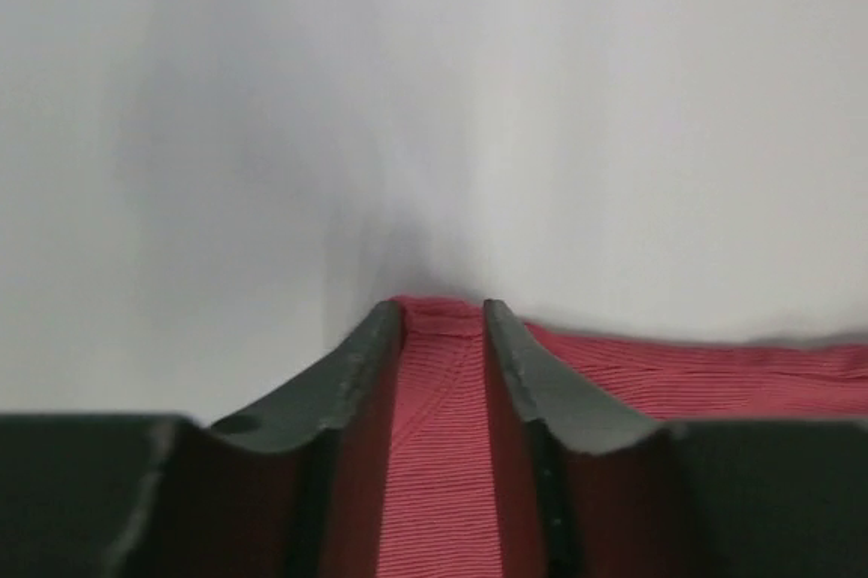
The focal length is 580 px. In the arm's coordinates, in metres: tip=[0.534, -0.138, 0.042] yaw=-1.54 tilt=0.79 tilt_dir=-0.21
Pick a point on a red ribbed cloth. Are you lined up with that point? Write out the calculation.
Red ribbed cloth: pixel (742, 378)
Spot straight below the gripper: (428, 305)
Gap right in the picture ~ 0.114 m
Gap up in the picture ~ -0.036 m
Picture right, in the arm's axes = (cos(yaw), sin(yaw)) = (cos(-1.54), sin(-1.54)) = (0.031, -1.000)
Picture up, in the arm's axes = (-sin(yaw), cos(yaw)) = (1.000, 0.031)
Move = gap right * picture right + gap up * picture up = 0.114 * (0.031, -1.000) + (-0.036) * (1.000, 0.031) = (-0.032, -0.115) m
New position = tip + move = (0.534, -0.138) + (-0.032, -0.115) = (0.502, -0.253) m
Distance to move = sqrt((-0.032)**2 + (-0.115)**2) = 0.119 m
Lined up (within 0.02 m)? 0.119 >= 0.02, so no
